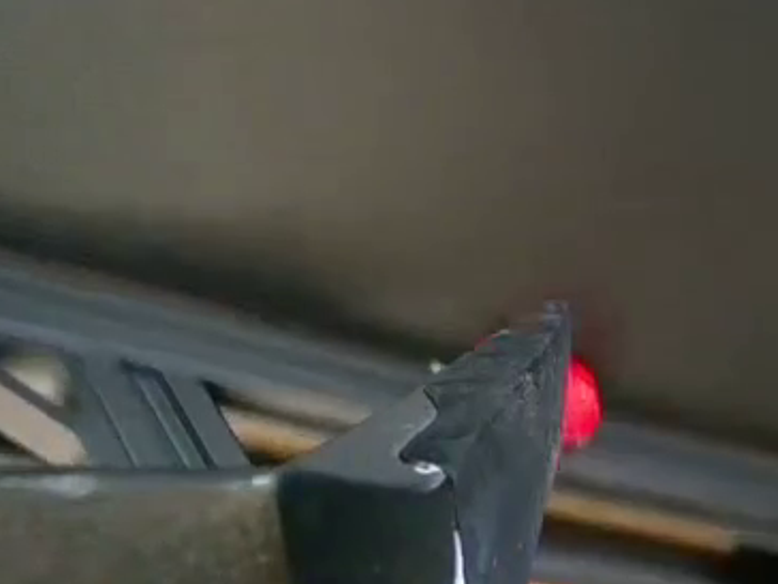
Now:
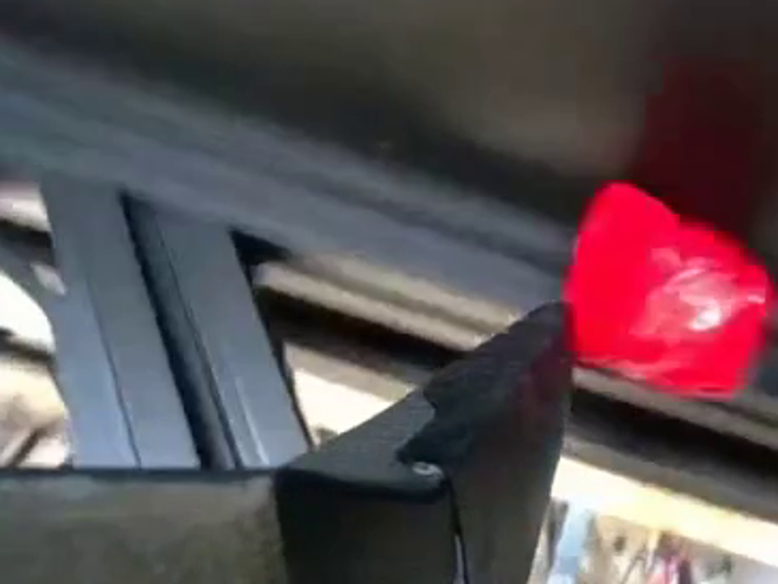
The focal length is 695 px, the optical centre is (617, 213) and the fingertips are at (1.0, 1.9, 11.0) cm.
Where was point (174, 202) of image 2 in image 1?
[157, 364]
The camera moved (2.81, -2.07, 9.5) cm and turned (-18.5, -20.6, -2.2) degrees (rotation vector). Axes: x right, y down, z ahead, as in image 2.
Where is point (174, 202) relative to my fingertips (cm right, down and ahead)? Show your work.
Same point in image 1: (157, 364)
Lens distortion: small
Without the rotation = (157, 364) rotated by (18.5, 20.6, 2.2) degrees = (462, 119)
Parallax in x = 462 - 174 = 288 px
Pixels from centre = 462 - 617 = -155 px
Depth = (focal length * move right - pixels from centre * move ahead) / parallax = (695 * 2.81 - (-155) * 9.5) / 288 = (1952.95 - (-1472.5)) / 288 = 3425.45 / 288 = 11.9 cm
Right of the camera = (x - centre x) * depth / focal length = (174 - 617) * 11.9 / 695 = -7.6 cm
Down from the camera = (y - centre y) * depth / focal length = (202 - 213) * 11.9 / 695 = -0.2 cm
From the fingertips = (right, down, depth) - fingertips = (-7.6, -0.2, 11.9) - (1.0, 1.9, 11.0) = (-8.6, -2.1, 0.9) cm
Would the fingertips close on that exact spot? no
